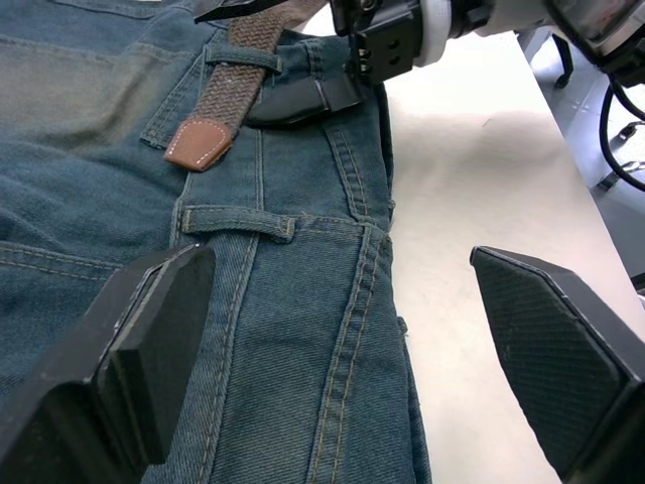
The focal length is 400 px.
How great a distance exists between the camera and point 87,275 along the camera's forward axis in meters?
0.150

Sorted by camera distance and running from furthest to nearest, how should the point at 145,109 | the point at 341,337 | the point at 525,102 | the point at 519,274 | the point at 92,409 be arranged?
1. the point at 525,102
2. the point at 145,109
3. the point at 341,337
4. the point at 519,274
5. the point at 92,409

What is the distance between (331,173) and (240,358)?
0.096m

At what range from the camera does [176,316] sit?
0.074 m

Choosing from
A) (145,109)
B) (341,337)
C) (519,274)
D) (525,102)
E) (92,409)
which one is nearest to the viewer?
(92,409)

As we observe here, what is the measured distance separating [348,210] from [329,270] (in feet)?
0.116

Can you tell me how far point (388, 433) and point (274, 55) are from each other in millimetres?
206

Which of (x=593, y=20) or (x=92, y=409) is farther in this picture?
(x=593, y=20)

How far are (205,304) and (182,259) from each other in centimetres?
1.9

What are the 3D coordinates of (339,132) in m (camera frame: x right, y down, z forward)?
(0.009, -0.057, 0.206)

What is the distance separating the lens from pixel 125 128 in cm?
20.5

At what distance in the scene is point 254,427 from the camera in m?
0.127

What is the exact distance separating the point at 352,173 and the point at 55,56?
196 millimetres

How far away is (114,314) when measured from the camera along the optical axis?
0.064 m

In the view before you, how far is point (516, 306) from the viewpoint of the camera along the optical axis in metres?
0.084

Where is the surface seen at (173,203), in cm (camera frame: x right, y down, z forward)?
(-6.8, -1.8, 18.2)

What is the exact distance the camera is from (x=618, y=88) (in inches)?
9.97

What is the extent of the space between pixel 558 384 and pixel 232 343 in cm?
10.0

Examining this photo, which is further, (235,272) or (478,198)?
(478,198)

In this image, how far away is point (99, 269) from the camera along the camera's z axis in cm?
15.3

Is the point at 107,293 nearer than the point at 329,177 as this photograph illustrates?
Yes

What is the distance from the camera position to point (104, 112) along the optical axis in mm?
207

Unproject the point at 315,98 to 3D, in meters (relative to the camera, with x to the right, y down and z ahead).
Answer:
(-0.003, -0.076, 0.210)
